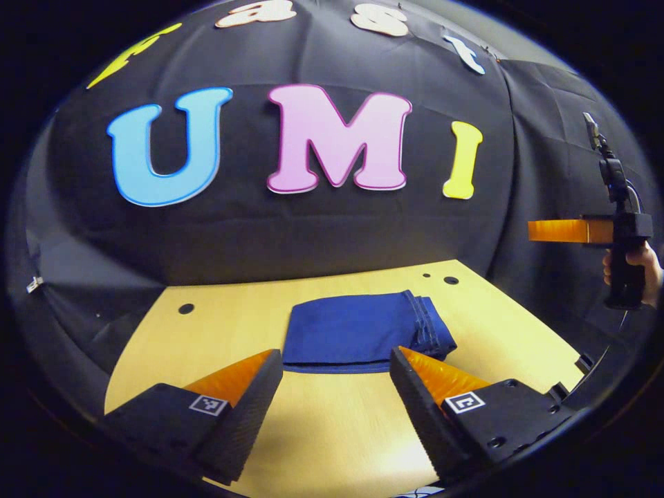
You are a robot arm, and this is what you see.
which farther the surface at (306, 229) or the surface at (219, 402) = the surface at (306, 229)
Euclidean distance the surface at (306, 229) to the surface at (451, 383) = 22.2 in
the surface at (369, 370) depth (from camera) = 15.7 in
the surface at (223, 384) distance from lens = 3.5 in
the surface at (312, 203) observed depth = 22.3 in
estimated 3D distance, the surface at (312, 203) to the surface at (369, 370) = 18.8 in
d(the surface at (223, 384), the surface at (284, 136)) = 20.4 in
